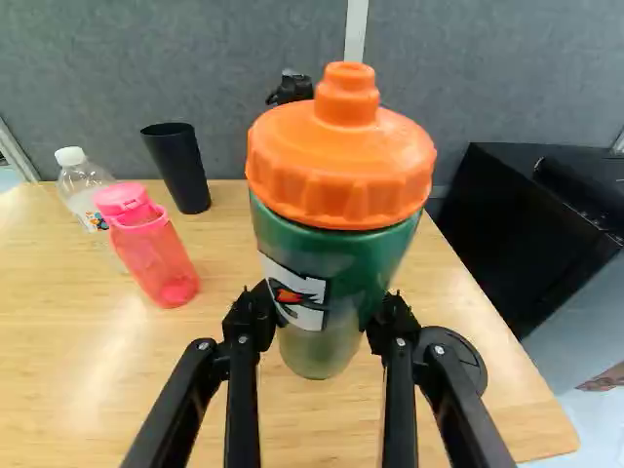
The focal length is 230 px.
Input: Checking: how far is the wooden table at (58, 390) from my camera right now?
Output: Approx. 25.3 centimetres.
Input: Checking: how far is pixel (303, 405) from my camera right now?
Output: Approx. 24.8 centimetres.
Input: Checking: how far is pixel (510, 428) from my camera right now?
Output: Approx. 22.8 centimetres.
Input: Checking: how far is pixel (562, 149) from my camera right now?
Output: Approx. 58.5 centimetres.
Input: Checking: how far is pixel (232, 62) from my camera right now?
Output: Approx. 50.1 centimetres.
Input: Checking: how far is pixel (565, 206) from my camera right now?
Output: Approx. 37.9 centimetres.
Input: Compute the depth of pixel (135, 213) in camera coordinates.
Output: Approx. 24.8 centimetres.
